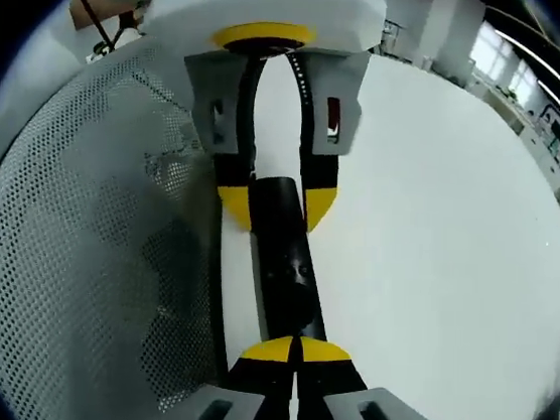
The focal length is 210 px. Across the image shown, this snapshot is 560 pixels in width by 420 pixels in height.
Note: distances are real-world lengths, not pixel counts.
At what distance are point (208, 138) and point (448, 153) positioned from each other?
360mm

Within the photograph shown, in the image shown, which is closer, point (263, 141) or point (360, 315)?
point (360, 315)

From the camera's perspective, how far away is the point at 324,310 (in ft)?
0.51

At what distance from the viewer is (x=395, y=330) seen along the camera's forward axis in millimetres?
143

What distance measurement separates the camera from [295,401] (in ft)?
0.36

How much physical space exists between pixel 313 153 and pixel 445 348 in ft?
0.72

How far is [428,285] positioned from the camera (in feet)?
0.53

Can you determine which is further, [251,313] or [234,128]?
[251,313]

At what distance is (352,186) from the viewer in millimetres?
219

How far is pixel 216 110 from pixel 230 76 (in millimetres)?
26

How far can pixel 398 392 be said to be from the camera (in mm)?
111

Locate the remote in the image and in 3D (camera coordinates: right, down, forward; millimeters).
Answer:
(287, 268), at (6, 45, 159)

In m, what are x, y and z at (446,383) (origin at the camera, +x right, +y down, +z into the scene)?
(0.164, 0.167, 0.105)

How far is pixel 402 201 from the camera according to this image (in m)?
0.21

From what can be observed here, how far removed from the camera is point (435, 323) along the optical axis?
0.464 feet

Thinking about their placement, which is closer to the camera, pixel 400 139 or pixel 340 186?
pixel 340 186

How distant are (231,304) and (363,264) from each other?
0.12m

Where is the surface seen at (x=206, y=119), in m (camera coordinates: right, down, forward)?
(-0.046, -0.058, 0.120)
